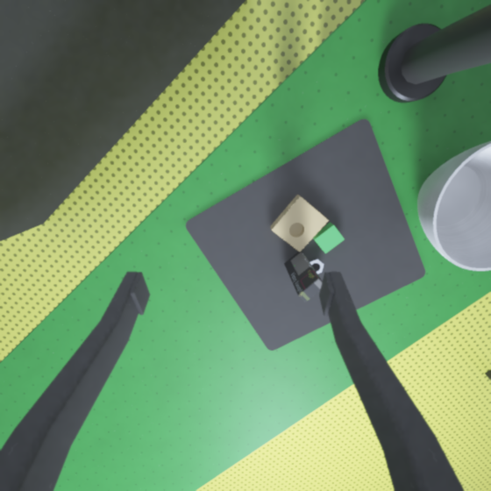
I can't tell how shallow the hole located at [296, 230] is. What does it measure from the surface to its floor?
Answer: approx. 1.2 cm
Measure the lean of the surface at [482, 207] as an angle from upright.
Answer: approx. 31 degrees
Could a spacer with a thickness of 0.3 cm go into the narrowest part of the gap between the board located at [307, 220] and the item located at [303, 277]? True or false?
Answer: true
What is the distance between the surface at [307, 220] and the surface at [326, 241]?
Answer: approx. 5.0 cm
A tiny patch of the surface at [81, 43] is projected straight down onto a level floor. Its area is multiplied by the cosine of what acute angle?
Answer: approx. 90 degrees
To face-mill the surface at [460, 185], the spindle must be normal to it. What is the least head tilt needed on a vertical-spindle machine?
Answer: approx. 0 degrees
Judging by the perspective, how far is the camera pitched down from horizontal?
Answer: approx. 70 degrees
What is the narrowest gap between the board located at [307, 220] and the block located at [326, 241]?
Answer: approx. 0.5 cm
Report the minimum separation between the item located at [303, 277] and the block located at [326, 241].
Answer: approx. 2.9 cm
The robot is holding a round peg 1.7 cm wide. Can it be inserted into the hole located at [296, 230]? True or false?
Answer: true
